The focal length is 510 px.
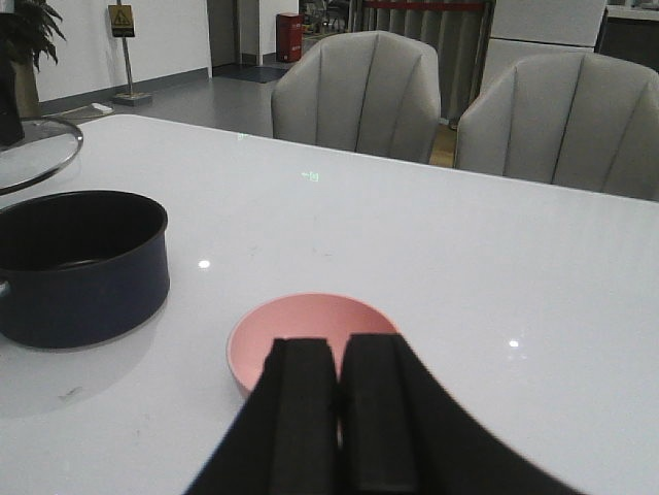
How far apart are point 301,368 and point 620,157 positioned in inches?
49.84

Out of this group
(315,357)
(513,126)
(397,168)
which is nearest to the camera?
(315,357)

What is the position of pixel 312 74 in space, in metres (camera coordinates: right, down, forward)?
(-0.040, -0.451, 1.427)

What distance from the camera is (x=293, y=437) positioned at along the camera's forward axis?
0.078 meters

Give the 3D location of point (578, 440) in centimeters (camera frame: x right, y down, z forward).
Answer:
(18.9, 15.4, 38.4)

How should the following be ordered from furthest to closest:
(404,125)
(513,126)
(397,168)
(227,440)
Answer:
(404,125), (513,126), (397,168), (227,440)

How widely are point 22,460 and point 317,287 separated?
30.2 centimetres

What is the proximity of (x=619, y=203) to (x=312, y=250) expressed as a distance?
50.3 cm

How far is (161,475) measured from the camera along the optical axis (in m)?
0.344

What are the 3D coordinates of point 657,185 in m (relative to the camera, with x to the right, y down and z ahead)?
(0.696, -0.106, 1.076)

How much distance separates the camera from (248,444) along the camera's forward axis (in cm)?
7.3

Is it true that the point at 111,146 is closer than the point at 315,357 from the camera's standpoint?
No

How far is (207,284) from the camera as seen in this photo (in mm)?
550

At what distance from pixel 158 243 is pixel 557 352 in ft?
1.256

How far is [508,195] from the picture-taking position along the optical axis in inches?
31.87

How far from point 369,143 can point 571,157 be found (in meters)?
0.523

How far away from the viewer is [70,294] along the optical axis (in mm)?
420

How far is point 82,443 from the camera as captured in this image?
36.4cm

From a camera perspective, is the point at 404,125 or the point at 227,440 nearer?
the point at 227,440

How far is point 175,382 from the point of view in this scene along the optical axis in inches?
16.58

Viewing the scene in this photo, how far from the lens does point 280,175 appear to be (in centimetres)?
84.7

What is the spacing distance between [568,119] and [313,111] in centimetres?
66.3

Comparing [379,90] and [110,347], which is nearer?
[110,347]
